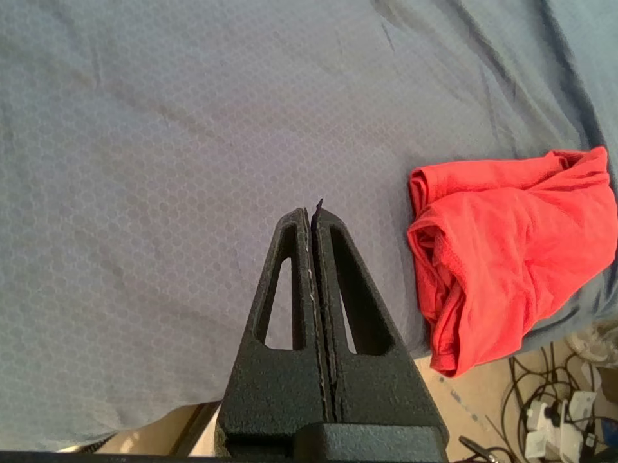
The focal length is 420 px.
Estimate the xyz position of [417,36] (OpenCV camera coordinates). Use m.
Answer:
(0.106, -0.193, 0.430)

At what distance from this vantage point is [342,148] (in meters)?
0.342

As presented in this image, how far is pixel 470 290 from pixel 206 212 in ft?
0.706

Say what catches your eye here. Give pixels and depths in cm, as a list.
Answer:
- garment [510, 251]: 38.4 cm

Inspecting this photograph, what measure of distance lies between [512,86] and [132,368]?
478mm

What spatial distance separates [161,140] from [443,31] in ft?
1.113

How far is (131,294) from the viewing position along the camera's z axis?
0.743ft

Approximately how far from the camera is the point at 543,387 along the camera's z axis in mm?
1146

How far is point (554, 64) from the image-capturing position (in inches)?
22.07

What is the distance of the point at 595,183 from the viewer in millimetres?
474

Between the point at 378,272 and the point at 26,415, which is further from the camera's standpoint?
the point at 378,272

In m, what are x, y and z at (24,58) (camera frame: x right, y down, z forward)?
(-0.158, -0.097, 0.221)

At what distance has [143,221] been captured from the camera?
0.237 metres

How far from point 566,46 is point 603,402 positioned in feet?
3.641

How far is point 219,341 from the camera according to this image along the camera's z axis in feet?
0.821

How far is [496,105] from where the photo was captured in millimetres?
469

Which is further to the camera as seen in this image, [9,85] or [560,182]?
[560,182]

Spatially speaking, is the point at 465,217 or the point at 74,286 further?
the point at 465,217
